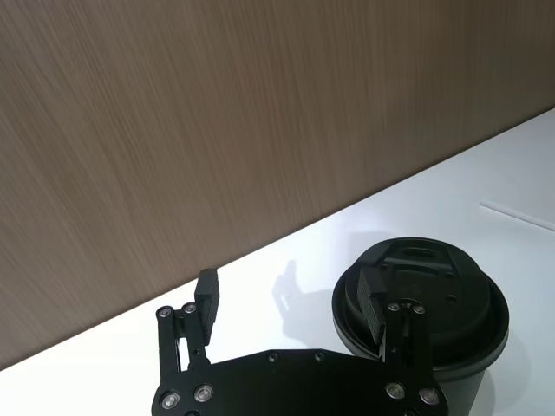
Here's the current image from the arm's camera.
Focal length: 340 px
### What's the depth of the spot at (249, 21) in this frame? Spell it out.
thirty-three centimetres

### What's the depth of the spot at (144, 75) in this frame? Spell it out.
thirty-one centimetres

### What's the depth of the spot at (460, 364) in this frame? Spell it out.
fifteen centimetres

